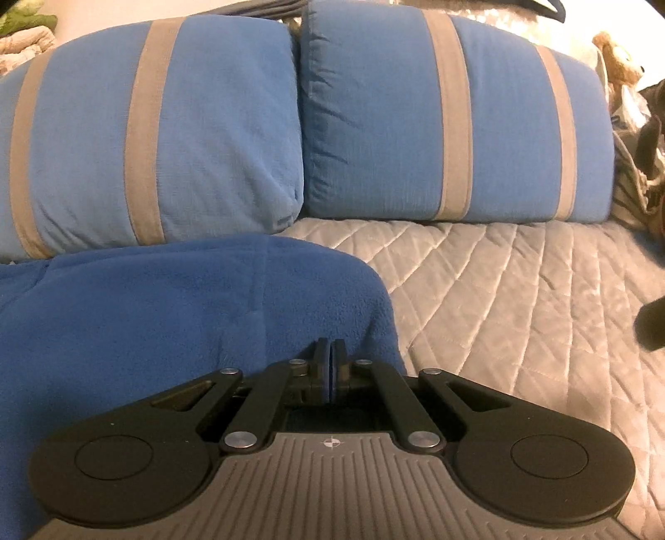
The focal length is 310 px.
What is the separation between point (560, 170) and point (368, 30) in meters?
0.337

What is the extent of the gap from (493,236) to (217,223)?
1.111 ft

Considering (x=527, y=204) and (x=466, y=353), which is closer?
(x=466, y=353)

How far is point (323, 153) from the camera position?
1.072 feet

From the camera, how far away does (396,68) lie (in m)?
0.297

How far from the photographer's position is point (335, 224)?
358mm

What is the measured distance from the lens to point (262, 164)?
307 millimetres

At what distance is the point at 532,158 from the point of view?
34.0 centimetres

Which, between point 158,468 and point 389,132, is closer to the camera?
point 158,468

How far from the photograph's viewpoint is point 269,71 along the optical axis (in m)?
0.298

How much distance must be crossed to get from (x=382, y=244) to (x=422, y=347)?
0.142m

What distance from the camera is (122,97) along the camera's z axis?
0.244 metres

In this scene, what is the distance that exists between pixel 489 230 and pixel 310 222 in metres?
0.237

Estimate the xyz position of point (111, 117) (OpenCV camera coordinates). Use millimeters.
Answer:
(-250, -185, 246)

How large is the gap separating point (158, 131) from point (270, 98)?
131mm

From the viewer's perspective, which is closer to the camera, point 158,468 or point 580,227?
point 158,468

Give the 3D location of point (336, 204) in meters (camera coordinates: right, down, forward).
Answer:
(0.006, -0.087, 0.352)

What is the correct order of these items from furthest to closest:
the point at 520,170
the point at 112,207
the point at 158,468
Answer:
the point at 520,170
the point at 112,207
the point at 158,468

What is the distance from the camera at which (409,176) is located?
0.340 meters

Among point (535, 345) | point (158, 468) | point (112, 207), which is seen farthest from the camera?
point (112, 207)

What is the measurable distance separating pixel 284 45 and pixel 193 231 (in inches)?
10.44

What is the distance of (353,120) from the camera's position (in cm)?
31.3

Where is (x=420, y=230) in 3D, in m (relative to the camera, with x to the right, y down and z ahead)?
(0.108, -0.060, 0.360)
